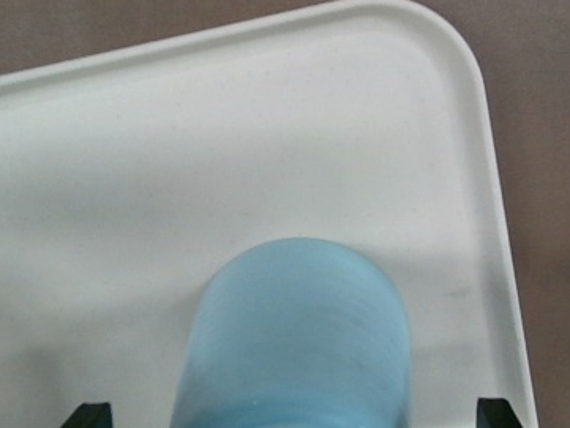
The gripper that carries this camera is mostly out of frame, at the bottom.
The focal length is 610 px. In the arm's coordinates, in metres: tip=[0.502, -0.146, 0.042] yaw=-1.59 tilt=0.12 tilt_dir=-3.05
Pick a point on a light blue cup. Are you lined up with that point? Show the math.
Light blue cup: at (289, 401)
Going straight down, the gripper lands at: (298, 412)
Offset right in the image ≈ 0.001 m
Offset up in the image ≈ 0.023 m
Image right, in the arm's axes = (cos(yaw), sin(yaw)) = (cos(-1.59), sin(-1.59)) = (-0.019, -1.000)
Image up, in the arm's axes = (-sin(yaw), cos(yaw)) = (1.000, -0.019)
Move = offset right · image right + offset up · image up = 0.001 · (-0.019, -1.000) + 0.023 · (1.000, -0.019) = (0.023, -0.001) m
New position = tip + move = (0.502, -0.146) + (0.023, -0.001) = (0.525, -0.147) m
Distance to move = √(0.023² + (-0.001)²) = 0.023 m
Lined up (within 0.02 m)? 0.023 ≥ 0.02, so no
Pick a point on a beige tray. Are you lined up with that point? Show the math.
Beige tray: at (299, 125)
Going straight down, the gripper lands at: (298, 412)
Offset right in the image ≈ 0.001 m
Offset up in the image ≈ 0.071 m
Image right, in the arm's axes = (cos(yaw), sin(yaw)) = (cos(-1.59), sin(-1.59)) = (-0.019, -1.000)
Image up, in the arm's axes = (-sin(yaw), cos(yaw)) = (1.000, -0.019)
Move = offset right · image right + offset up · image up = 0.001 · (-0.019, -1.000) + 0.071 · (1.000, -0.019) = (0.071, -0.002) m
New position = tip + move = (0.502, -0.146) + (0.071, -0.002) = (0.573, -0.148) m
Distance to move = √(0.071² + (-0.002)²) = 0.071 m
Lined up (within 0.02 m)? 0.071 ≥ 0.02, so no
